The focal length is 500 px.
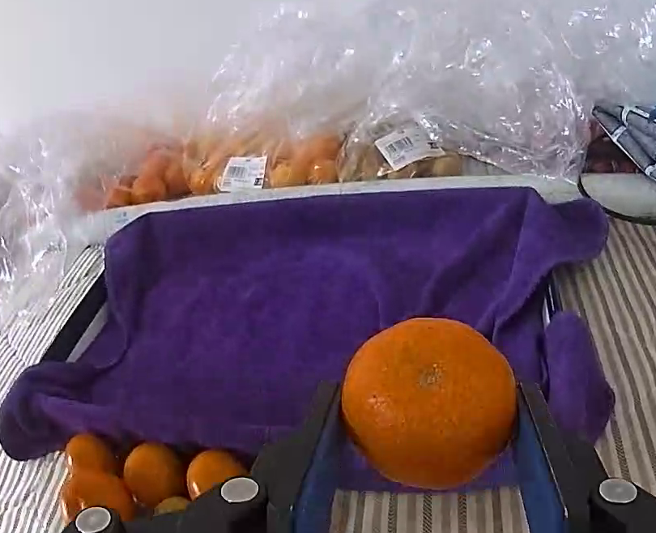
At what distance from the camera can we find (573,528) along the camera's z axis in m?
0.065

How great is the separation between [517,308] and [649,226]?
0.532 ft

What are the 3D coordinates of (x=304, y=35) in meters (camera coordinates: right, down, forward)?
(-0.030, -0.226, 0.456)

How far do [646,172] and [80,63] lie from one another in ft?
2.070

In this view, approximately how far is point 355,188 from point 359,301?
4.25 inches

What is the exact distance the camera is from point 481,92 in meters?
0.383

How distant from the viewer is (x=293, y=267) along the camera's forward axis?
37.2 cm

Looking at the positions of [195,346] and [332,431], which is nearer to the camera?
[332,431]

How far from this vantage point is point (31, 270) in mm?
421

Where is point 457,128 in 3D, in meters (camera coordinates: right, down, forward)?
(0.100, -0.110, 0.374)

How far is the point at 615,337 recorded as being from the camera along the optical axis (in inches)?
10.07

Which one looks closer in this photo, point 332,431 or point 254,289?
point 332,431

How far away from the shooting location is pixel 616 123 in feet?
1.111

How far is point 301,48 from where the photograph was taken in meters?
0.463

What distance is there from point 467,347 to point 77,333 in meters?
0.325

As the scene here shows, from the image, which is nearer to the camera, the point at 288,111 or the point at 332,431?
the point at 332,431

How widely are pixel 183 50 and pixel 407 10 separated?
25.4 cm

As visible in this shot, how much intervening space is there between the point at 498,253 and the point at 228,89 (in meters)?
0.339

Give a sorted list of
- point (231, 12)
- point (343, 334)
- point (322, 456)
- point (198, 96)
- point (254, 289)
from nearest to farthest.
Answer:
point (322, 456)
point (343, 334)
point (254, 289)
point (231, 12)
point (198, 96)

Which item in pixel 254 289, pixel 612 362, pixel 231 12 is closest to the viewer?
pixel 612 362

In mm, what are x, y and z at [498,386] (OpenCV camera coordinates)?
(37, 27, 104)

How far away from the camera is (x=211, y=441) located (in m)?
0.231

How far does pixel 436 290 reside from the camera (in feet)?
1.004
